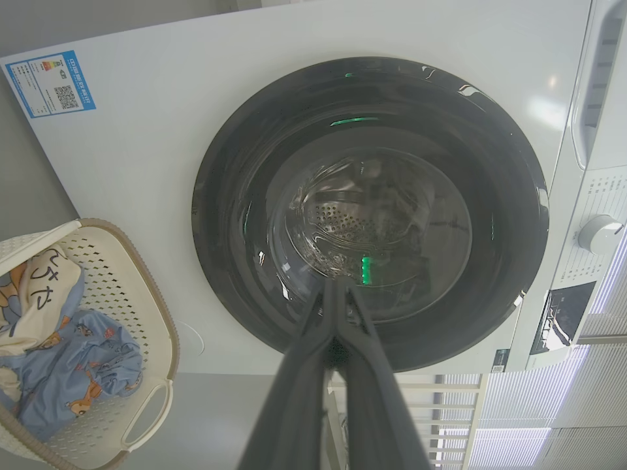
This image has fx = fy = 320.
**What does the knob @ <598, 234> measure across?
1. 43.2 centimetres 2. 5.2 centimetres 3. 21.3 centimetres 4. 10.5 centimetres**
2. 5.2 centimetres

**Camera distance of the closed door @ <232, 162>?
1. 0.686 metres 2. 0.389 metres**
2. 0.389 metres

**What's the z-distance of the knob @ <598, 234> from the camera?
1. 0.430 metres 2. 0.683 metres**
1. 0.430 metres

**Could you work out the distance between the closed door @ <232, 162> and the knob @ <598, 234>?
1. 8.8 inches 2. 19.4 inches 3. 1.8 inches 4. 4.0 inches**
2. 19.4 inches

